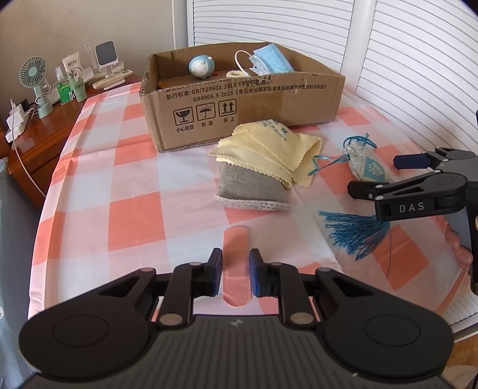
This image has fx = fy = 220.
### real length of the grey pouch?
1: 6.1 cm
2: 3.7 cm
1

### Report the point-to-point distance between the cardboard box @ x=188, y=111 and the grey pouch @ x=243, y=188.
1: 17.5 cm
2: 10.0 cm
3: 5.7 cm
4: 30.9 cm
2

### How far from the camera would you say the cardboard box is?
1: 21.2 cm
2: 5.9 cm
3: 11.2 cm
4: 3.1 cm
1

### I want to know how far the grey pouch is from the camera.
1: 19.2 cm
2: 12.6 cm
1

